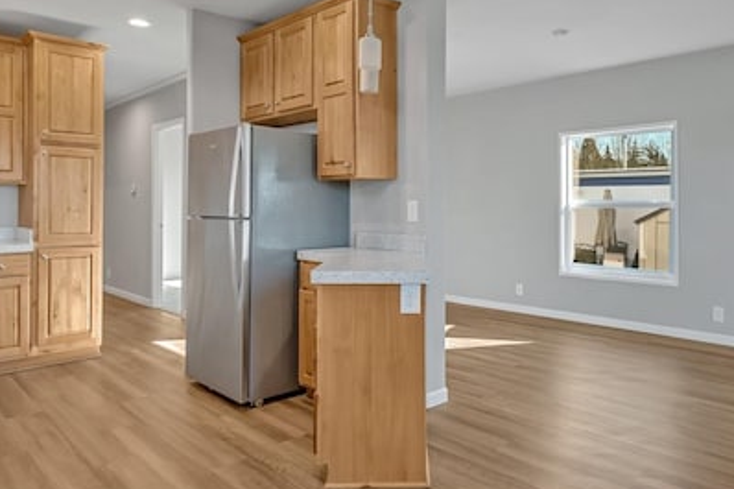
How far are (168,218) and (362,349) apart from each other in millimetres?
7087

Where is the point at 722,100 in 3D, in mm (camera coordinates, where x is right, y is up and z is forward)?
(3033, 1228, 4702)

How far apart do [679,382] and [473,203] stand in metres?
3.49

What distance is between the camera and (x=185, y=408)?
11.7ft

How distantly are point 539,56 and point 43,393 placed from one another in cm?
462

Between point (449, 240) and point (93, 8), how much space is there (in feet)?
15.0

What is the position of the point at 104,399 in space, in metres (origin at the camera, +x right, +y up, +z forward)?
(-1.57, -0.92, 3.76)

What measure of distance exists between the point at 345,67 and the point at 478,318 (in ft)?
11.6

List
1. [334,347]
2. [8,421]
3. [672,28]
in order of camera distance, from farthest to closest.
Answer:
1. [672,28]
2. [8,421]
3. [334,347]

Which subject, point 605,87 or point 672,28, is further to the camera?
point 605,87

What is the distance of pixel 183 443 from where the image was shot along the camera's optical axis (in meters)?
3.06

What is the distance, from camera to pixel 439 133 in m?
3.44

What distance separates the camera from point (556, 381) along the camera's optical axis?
392cm

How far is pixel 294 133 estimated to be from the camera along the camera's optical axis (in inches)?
144

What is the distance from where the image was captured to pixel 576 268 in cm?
595

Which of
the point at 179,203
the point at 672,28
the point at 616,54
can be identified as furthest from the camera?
the point at 179,203

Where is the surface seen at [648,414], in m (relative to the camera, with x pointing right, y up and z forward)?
(1.60, -0.96, 3.29)

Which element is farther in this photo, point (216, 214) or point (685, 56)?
point (685, 56)

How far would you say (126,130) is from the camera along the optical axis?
24.3ft

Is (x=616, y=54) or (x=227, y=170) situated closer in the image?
(x=227, y=170)

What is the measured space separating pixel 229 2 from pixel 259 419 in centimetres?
271

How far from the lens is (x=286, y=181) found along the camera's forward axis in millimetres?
3611

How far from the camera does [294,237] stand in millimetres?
3673
